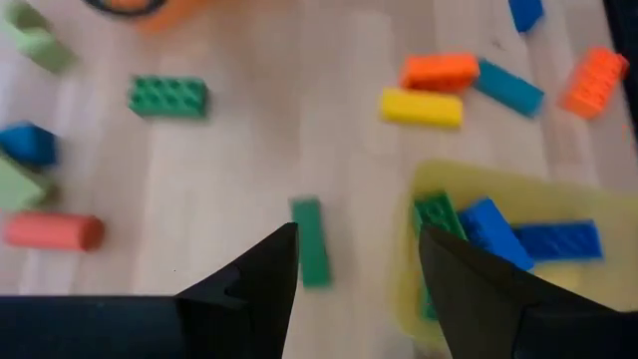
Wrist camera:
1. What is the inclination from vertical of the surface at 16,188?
Around 55°.
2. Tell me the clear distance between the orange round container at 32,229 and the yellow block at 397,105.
Around 265 millimeters.
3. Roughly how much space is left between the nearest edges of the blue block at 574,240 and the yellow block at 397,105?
Around 100 millimeters.
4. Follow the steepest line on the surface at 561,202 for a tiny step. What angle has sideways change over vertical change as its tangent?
Around 87°.
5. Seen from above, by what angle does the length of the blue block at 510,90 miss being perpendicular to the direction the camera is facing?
Around 33°.
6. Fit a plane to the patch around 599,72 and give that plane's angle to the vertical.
Around 84°.
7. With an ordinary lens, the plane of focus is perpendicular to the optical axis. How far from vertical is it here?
Around 76°.
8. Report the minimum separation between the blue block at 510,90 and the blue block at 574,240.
Around 104 millimeters.
